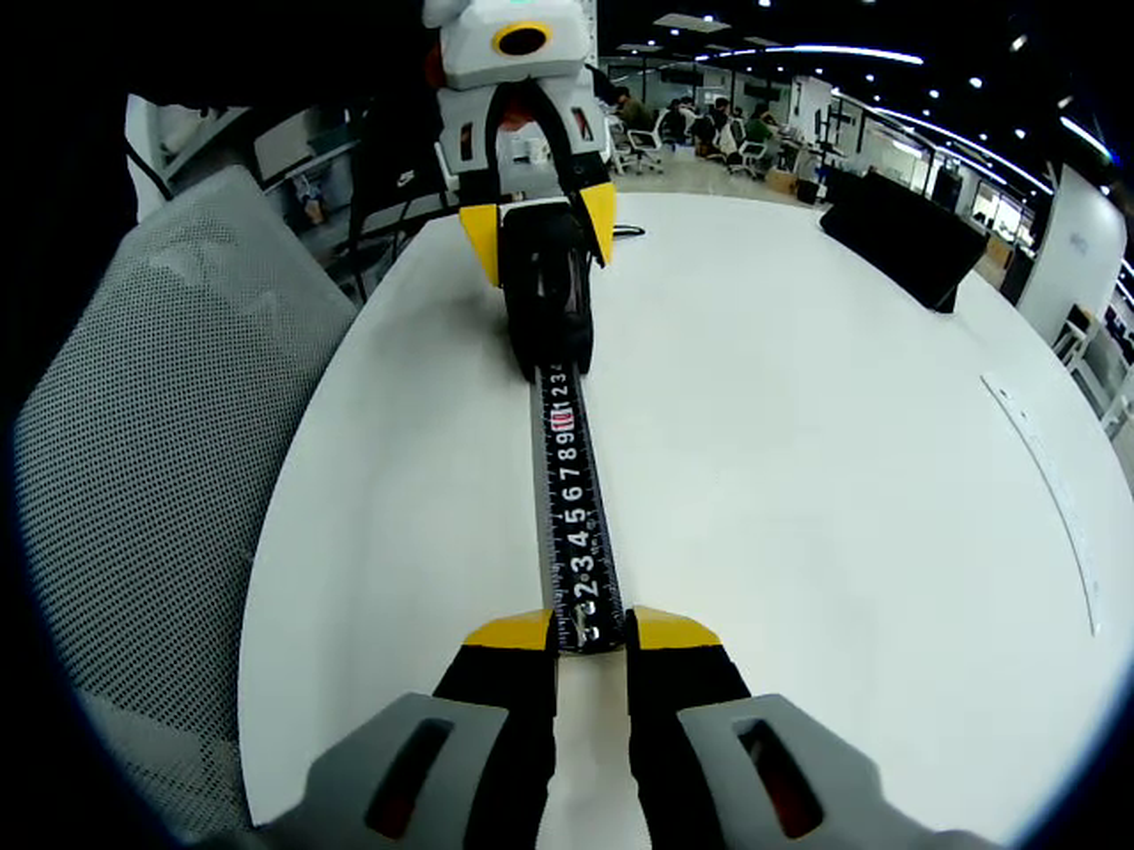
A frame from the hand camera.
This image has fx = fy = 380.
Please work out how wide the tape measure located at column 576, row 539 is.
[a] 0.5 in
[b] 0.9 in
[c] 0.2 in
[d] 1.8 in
b
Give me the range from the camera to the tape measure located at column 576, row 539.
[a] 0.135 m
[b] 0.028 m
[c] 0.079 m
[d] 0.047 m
a
